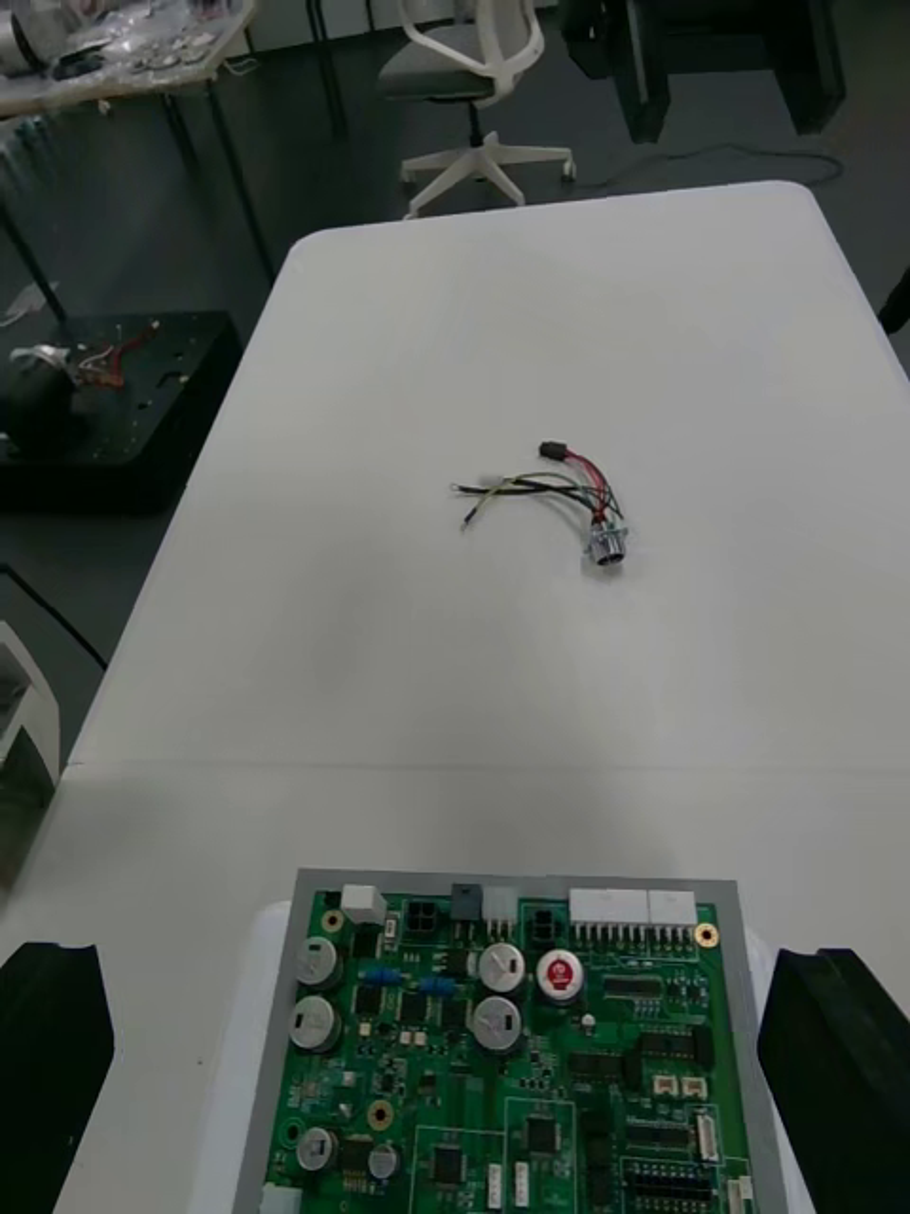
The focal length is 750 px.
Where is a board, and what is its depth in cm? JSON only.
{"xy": [617, 1068], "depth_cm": 27.3}
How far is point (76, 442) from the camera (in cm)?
187.8
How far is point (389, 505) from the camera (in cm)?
72.2
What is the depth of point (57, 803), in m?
0.569
